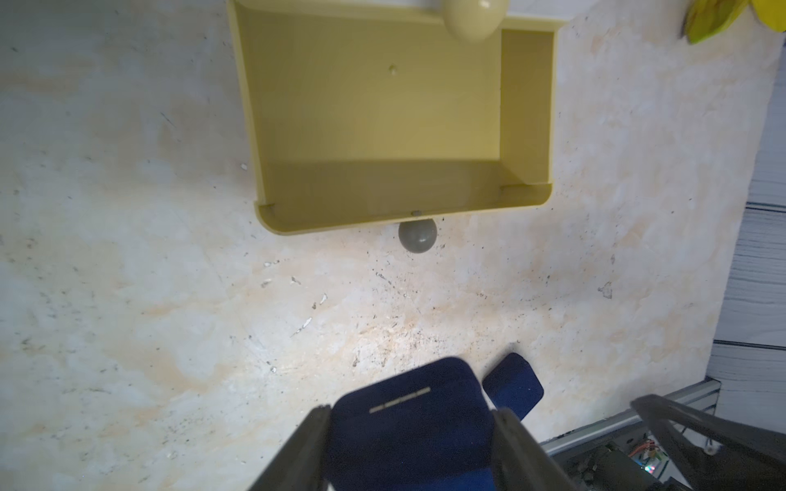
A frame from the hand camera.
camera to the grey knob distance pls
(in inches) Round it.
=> 8
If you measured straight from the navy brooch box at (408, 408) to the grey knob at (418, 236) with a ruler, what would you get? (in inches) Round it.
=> 5
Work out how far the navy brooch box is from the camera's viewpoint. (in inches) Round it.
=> 3
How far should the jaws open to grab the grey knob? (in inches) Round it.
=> 1
